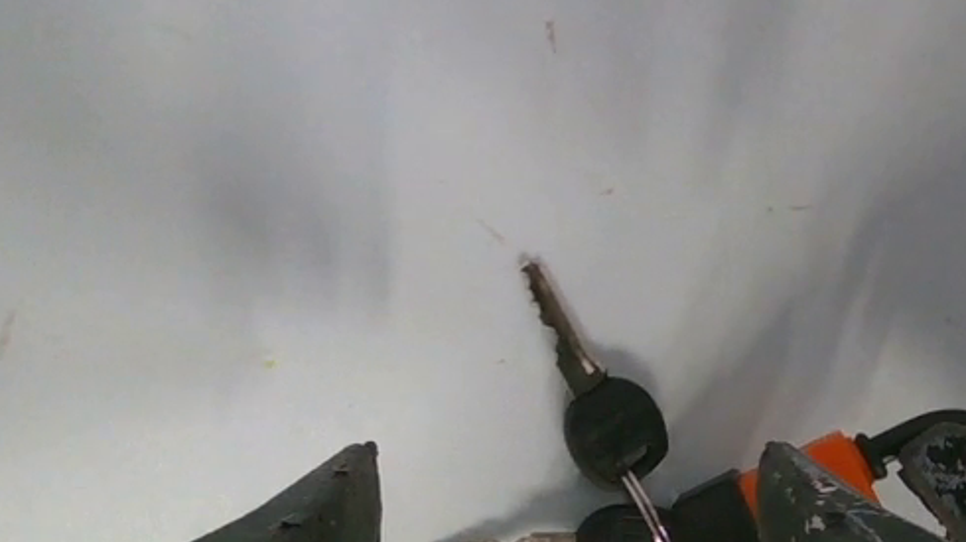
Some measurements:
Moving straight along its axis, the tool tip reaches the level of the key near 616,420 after 1.1 inches.
